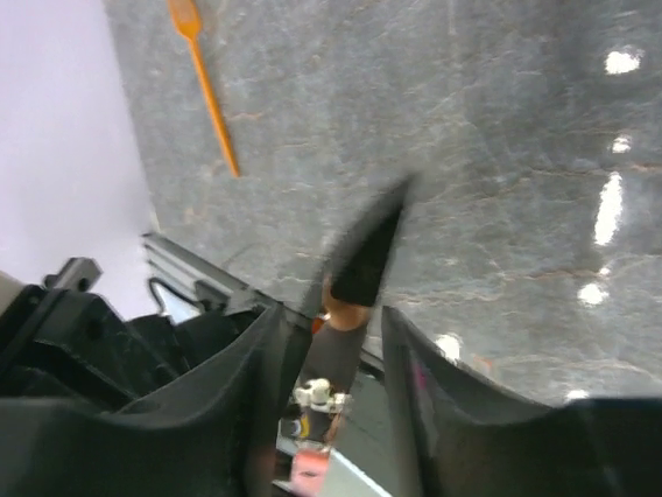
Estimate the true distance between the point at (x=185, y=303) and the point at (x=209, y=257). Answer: about 15.6 cm
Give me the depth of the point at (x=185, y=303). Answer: about 69.2 cm
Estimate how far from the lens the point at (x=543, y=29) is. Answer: about 19.3 cm
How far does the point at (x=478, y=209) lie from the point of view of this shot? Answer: about 24.6 cm
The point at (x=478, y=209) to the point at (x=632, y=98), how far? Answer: about 8.9 cm
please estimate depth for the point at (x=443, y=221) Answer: about 26.7 cm
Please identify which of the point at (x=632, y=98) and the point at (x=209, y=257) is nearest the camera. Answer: the point at (x=632, y=98)
